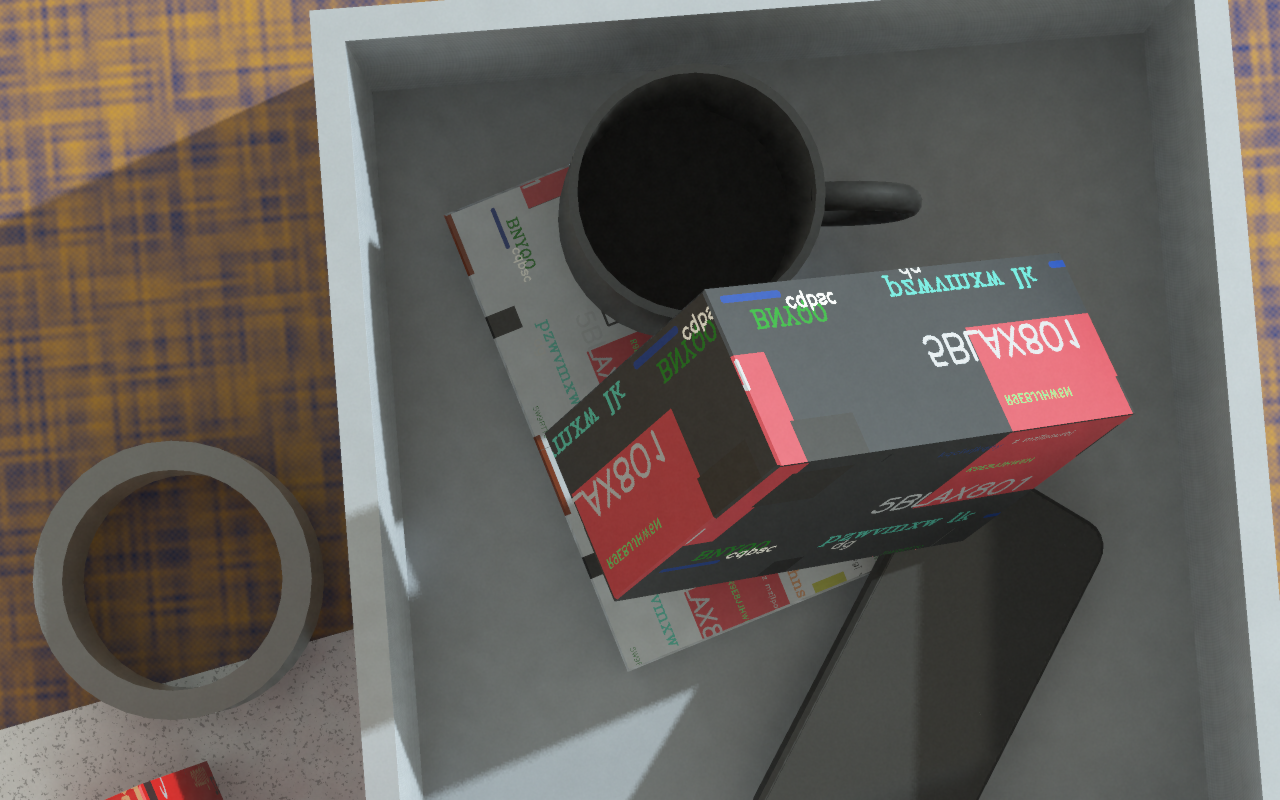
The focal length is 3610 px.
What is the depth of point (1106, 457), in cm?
129.0
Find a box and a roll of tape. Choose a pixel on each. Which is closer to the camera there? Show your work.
Box: at (834, 420), depth ≈ 109.5 cm
Roll of tape: at (71, 554), depth ≈ 125.6 cm
Depths: 109.5 < 125.6
Answer: box
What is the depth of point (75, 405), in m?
1.30
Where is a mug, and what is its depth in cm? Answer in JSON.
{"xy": [701, 193], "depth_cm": 125.2}
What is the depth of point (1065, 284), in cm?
118.6
